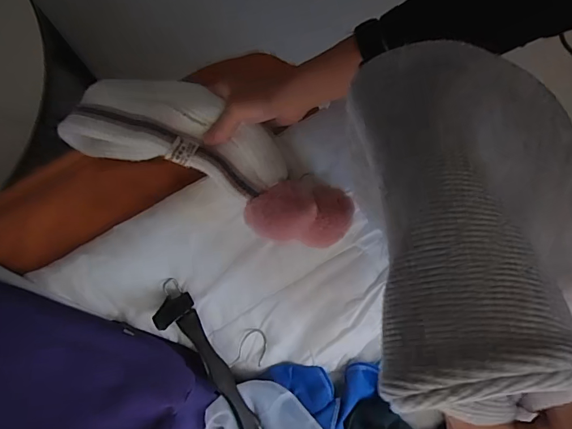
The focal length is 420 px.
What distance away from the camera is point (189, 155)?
1.475 ft

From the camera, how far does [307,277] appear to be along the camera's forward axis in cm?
58.7

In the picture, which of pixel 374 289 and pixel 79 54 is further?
pixel 79 54

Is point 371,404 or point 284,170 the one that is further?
point 371,404

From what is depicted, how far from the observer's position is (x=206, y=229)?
1.695 ft

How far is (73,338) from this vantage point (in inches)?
19.20

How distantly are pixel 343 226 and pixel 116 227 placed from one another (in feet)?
0.890

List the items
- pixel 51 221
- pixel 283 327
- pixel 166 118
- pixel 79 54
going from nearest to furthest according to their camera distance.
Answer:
pixel 166 118 < pixel 51 221 < pixel 283 327 < pixel 79 54

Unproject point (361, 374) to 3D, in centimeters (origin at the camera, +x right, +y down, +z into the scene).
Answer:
(12.3, 26.2, 68.2)

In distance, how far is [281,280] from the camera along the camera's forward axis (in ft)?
1.891

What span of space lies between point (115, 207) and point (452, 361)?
0.482 m

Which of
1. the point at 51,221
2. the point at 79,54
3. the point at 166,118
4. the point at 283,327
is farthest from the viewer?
the point at 79,54

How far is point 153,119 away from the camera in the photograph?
45.0 centimetres

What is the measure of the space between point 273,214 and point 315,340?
259mm

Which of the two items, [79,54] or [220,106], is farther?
[79,54]

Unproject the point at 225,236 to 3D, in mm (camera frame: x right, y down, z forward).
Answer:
(-76, 28, 524)

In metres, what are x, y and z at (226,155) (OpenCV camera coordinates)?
(-0.066, -0.065, 0.463)

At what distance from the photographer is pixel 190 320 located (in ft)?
1.724

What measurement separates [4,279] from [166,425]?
0.260 meters

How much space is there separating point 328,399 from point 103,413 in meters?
0.315

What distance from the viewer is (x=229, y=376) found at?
21.97 inches

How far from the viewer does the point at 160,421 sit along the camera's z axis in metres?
0.515

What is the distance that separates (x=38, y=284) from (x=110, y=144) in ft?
0.611
